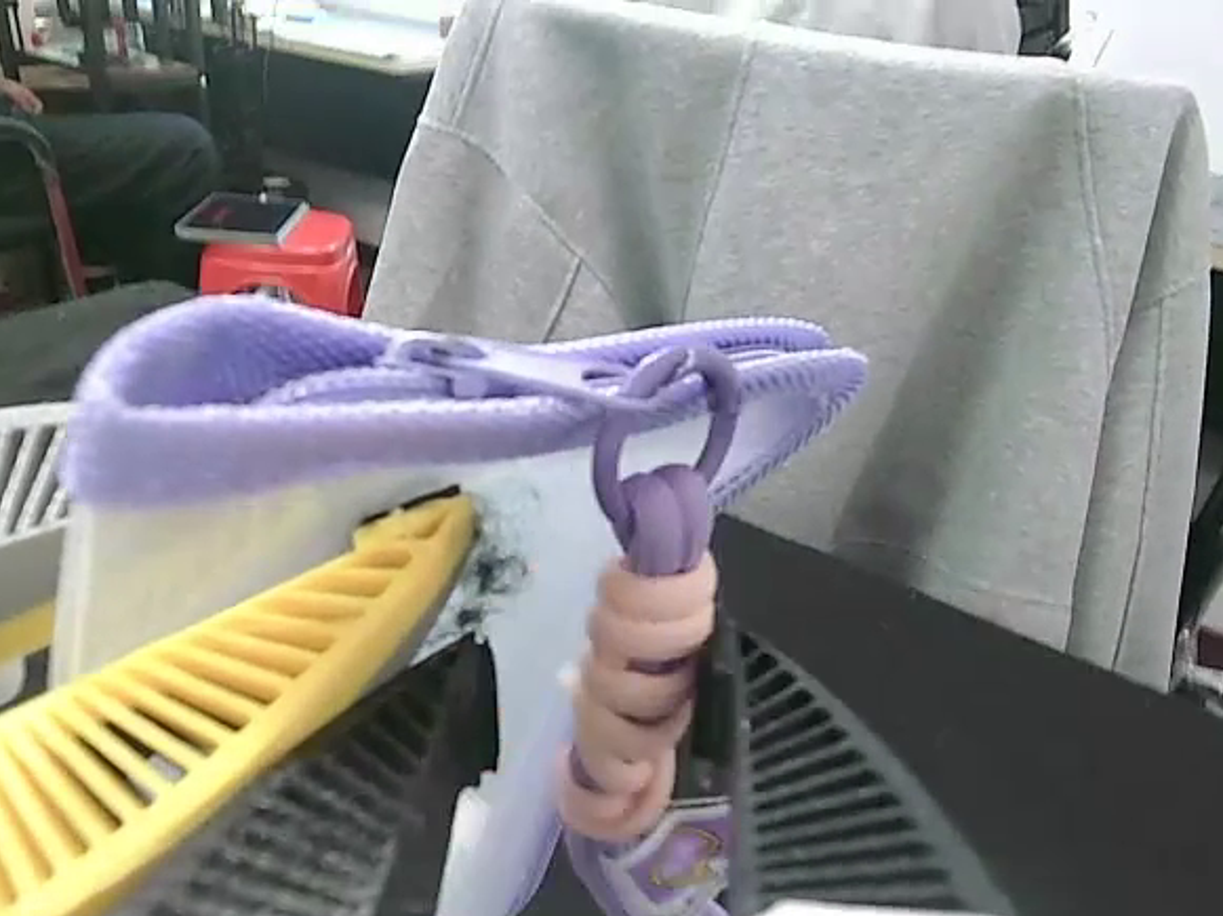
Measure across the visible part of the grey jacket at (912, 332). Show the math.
Real size ≈ 54.9 cm
Edge pixels: (391, 220), (1200, 394)
Size in pixels = √((1200 − 391)² + (394 − 220)²) = 828 px
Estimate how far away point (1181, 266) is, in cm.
54.8
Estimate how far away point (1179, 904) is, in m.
0.335
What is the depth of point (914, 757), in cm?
38.5
